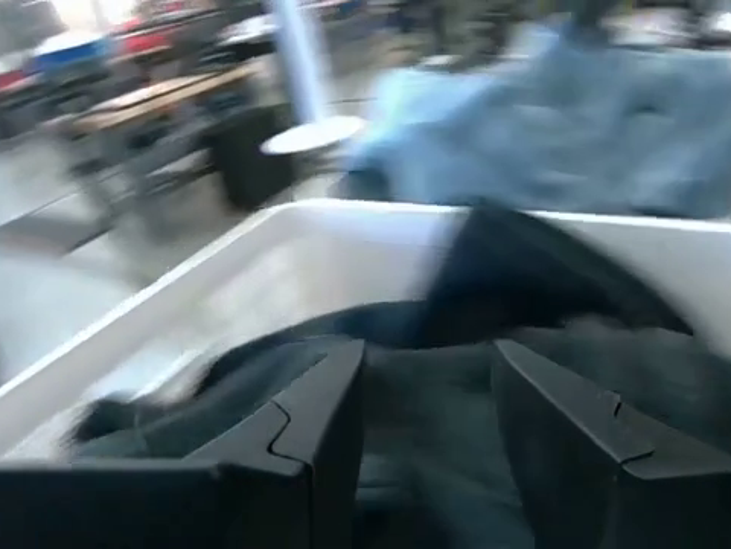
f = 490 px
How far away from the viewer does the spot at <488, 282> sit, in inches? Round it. Depth: 10 inches.
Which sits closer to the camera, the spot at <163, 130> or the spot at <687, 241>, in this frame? The spot at <687, 241> is nearer.
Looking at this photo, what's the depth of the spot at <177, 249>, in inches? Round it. The depth is 120 inches.
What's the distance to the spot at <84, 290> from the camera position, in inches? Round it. I'd say 113 inches.
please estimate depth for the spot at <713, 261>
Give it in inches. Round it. Somewhere near 9 inches.
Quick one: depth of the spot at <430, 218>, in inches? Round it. It's roughly 12 inches from the lens.
